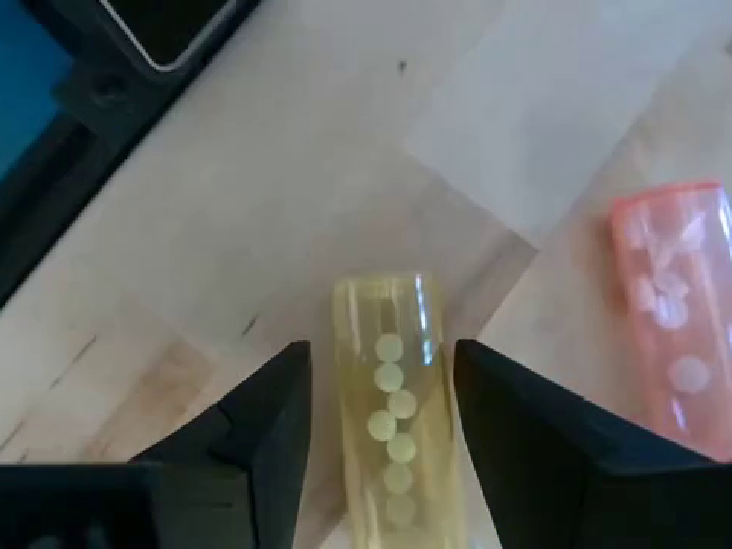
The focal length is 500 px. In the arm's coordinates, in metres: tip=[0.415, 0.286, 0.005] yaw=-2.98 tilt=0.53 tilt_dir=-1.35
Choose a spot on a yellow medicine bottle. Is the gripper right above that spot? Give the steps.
Yellow medicine bottle: pixel (388, 400)
Spot straight below the gripper: (390, 359)
Offset right in the image ≈ -0.001 m
Offset up in the image ≈ -0.010 m
Image right, in the arm's axes = (cos(yaw), sin(yaw)) = (cos(-2.98), sin(-2.98)) = (-0.987, -0.161)
Image up, in the arm's axes = (-sin(yaw), cos(yaw)) = (0.161, -0.987)
Move = offset right × image right + offset up × image up = -0.001 × (-0.987, -0.161) + (-0.010) × (0.161, -0.987) = (-0.001, 0.010) m
Target = tip + move = (0.415, 0.286) + (-0.001, 0.010) = (0.414, 0.296) m
Distance to move = √((-0.001)² + 0.010²) = 0.010 m
Lined up (within 0.02 m)? 0.010 < 0.02, so yes
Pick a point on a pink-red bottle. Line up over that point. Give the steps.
Pink-red bottle: pixel (677, 322)
Spot straight below the gripper: (390, 359)
Offset right in the image ≈ 0.067 m
Offset up in the image ≈ 0.008 m
Image right, in the arm's axes = (cos(yaw), sin(yaw)) = (cos(-2.98), sin(-2.98)) = (-0.987, -0.161)
Image up, in the arm's axes = (-sin(yaw), cos(yaw)) = (0.161, -0.987)
Move = offset right × image right + offset up × image up = 0.067 × (-0.987, -0.161) + 0.008 × (0.161, -0.987) = (-0.065, -0.019) m
Target = tip + move = (0.415, 0.286) + (-0.065, -0.019) = (0.350, 0.267) m
Distance to move = √((-0.065)² + (-0.019)²) = 0.068 m
Lined up before moving (within 0.02 m)? 0.068 ≥ 0.02, so no
